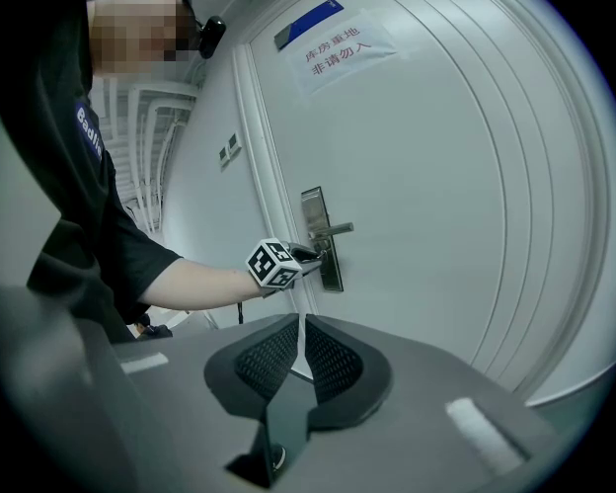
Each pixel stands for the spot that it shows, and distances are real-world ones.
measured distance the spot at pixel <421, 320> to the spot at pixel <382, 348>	17.3 inches.
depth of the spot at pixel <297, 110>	14.6 inches.
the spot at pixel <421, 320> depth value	13.7 inches.
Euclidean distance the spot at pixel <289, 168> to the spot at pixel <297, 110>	7.6 inches.
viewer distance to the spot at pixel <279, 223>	20.9 inches.
